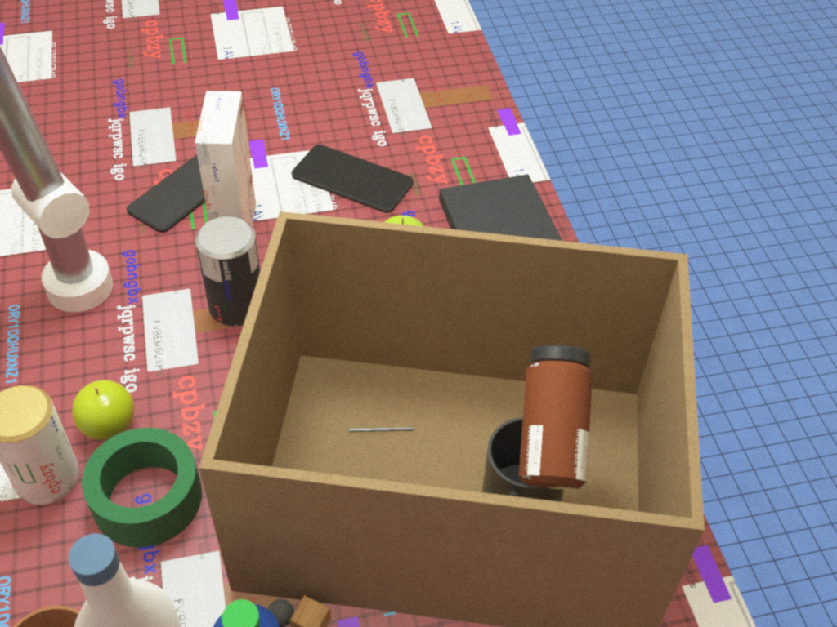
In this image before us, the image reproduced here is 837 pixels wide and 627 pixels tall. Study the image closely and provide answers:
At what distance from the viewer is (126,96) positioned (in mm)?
1480

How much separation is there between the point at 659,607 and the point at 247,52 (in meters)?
1.039

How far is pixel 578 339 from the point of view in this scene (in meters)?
1.090

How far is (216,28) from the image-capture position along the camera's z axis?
62.78 inches

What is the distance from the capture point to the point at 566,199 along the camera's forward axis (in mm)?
2396

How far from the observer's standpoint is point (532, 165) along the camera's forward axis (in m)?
1.402

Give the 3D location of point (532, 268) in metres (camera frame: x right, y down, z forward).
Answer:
(0.113, -0.045, 1.017)

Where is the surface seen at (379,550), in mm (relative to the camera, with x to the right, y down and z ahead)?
(-34, 205, 887)

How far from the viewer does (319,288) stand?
108.1 cm

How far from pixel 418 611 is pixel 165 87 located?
88.7 cm

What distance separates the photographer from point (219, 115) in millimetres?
1174

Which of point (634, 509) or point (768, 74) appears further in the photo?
point (768, 74)

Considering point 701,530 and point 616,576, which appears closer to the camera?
point 701,530

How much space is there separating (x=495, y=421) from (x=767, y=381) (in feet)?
3.689

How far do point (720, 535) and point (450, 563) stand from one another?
1.087m

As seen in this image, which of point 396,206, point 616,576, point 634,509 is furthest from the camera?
point 396,206

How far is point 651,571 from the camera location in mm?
853

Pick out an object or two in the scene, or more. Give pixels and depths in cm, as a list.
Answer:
- box (226, 157): 115.9 cm
